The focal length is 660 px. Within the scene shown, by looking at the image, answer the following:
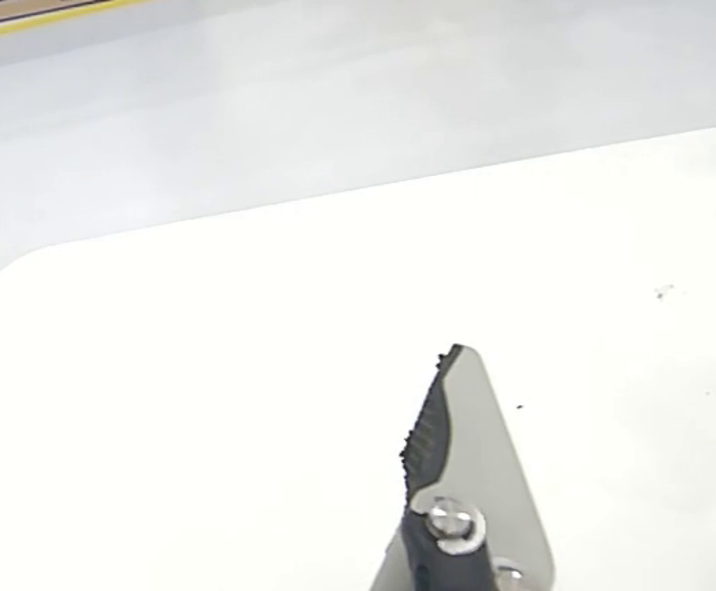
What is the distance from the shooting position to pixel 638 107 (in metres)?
1.850

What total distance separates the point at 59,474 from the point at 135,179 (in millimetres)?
1502

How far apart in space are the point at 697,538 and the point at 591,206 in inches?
8.43

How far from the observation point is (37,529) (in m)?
0.270

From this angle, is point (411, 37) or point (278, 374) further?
point (411, 37)

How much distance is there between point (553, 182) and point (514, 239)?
0.066 m

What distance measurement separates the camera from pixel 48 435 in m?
0.307

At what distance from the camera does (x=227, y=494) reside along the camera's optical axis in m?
0.292

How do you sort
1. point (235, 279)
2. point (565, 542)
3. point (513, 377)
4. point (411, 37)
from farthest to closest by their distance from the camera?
point (411, 37)
point (235, 279)
point (513, 377)
point (565, 542)

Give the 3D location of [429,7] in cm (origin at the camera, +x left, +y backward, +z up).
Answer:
(-21.9, -231.2, 92.6)

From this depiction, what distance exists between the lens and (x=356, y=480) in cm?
30.2

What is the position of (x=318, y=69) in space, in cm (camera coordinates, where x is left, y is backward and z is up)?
(11.9, -205.3, 67.5)

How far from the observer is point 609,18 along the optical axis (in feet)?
7.217

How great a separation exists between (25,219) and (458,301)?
4.859 ft

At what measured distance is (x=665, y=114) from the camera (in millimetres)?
1827

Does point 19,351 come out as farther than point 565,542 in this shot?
Yes

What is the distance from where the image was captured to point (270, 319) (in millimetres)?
371

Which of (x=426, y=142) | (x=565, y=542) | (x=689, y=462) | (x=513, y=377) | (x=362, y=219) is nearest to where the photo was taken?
(x=565, y=542)

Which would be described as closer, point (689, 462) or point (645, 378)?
point (689, 462)

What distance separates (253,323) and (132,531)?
136 millimetres

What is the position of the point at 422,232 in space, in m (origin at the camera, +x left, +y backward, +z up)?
(-0.037, -0.428, 0.037)

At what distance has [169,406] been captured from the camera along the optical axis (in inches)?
12.81

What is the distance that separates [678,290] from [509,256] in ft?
0.278
